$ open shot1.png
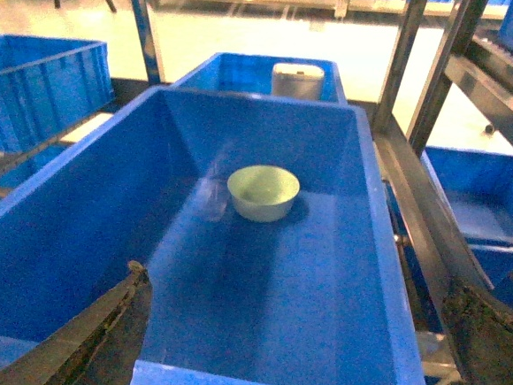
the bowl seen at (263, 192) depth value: 634 millimeters
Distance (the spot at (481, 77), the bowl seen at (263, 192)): 487 millimeters
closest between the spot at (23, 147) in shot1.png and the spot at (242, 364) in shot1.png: the spot at (242, 364) in shot1.png
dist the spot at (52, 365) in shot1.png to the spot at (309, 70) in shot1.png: 907 millimeters
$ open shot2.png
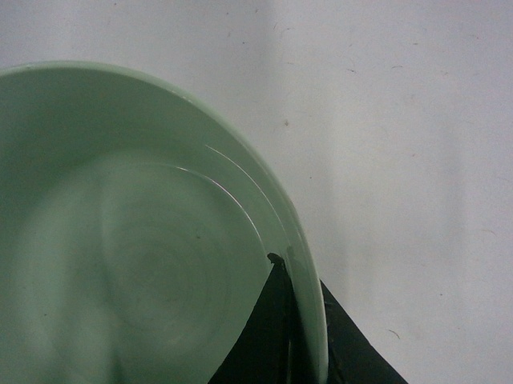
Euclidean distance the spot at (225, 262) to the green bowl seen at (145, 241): 29 millimeters
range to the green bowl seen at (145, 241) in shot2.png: 110 millimeters
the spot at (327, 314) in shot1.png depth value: 434 millimeters
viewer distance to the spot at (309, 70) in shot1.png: 889 millimeters
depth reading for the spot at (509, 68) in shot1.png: 648 millimeters
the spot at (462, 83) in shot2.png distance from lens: 121 millimeters
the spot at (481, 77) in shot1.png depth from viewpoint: 682 millimeters
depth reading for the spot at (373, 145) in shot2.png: 121 millimeters
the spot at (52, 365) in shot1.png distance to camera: 65 millimeters
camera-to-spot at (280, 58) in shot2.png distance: 124 millimeters
